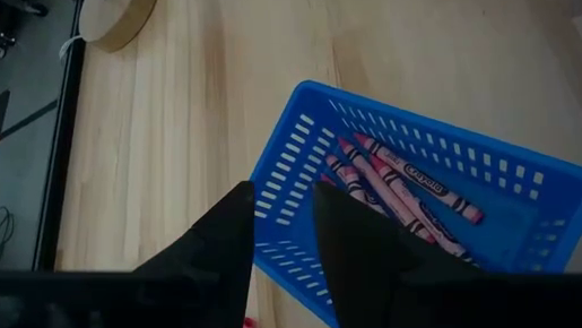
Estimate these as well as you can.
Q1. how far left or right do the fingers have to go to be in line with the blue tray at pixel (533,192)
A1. Right by 126 mm.

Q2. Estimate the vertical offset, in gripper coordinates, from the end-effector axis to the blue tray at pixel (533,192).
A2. Down by 32 mm.

